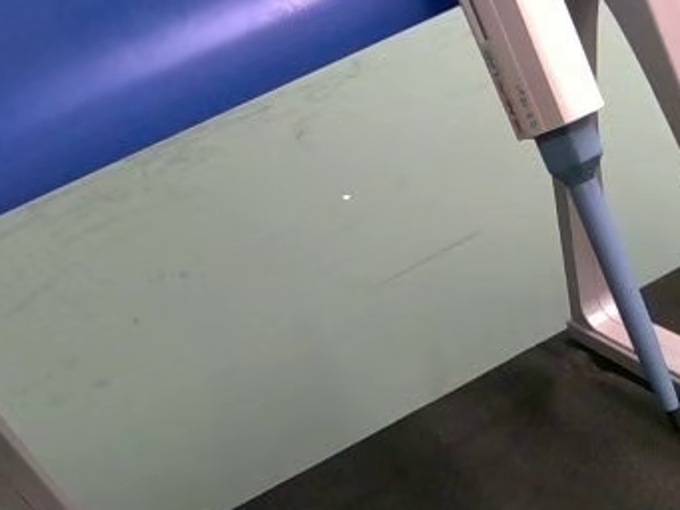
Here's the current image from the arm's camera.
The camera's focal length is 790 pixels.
How much distance separates the camera from the surface at (334, 333)?
1. 0.743 metres
2. 1.279 metres
1.
Camera distance of the surface at (210, 104)?
1. 0.416 metres
2. 0.701 metres
3. 0.247 metres
3.
What depth does the camera see the surface at (611, 176) at?
1. 2.540 metres
2. 1.392 metres
3. 0.762 metres
3.
